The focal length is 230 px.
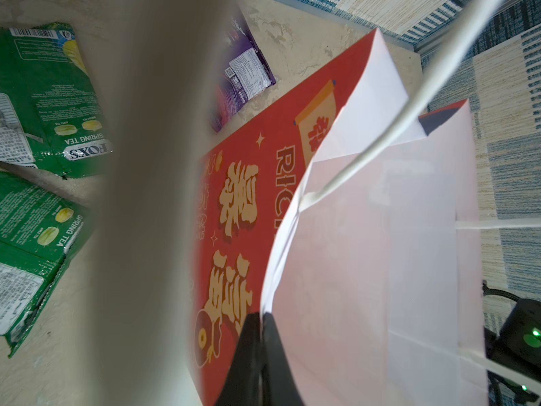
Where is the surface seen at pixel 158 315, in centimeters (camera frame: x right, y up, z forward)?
(-14.3, -13.4, 28.6)

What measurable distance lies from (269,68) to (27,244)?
366mm

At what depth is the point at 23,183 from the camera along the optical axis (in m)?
0.21

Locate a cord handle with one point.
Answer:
[386, 134]

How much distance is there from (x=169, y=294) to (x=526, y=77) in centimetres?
84.4

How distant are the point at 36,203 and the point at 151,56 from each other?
21.8 centimetres

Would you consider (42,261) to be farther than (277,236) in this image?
Yes

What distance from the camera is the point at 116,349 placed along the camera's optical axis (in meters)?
0.26

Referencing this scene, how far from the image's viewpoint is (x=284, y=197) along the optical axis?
10.3 centimetres

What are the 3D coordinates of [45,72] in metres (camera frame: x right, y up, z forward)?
(-0.233, 0.127, 0.219)

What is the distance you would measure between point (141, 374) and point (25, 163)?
0.25 m

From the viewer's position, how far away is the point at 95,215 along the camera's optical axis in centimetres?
25.7

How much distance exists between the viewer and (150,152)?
0.952 feet

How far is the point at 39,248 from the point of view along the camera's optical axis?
20.8cm

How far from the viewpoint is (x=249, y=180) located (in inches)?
5.40

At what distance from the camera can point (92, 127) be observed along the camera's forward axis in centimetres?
23.8

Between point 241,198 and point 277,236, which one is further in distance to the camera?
point 241,198

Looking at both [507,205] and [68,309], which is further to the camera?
[507,205]
